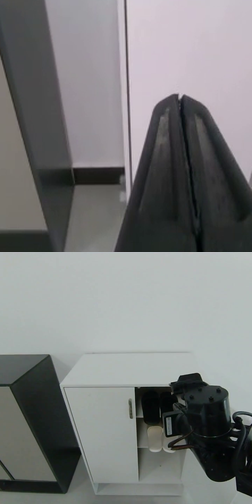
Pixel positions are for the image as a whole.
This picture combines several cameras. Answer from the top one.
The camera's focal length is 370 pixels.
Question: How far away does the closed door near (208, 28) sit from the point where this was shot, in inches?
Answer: Approx. 21.3 inches

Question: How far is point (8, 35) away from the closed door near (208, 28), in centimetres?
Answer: Approx. 30.0 centimetres

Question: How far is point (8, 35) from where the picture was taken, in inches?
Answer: Approx. 22.9 inches

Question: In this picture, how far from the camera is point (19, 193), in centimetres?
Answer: Approx. 78.7 centimetres

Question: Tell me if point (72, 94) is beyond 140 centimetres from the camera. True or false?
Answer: False

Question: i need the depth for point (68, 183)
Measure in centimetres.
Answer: Approx. 104.5 centimetres

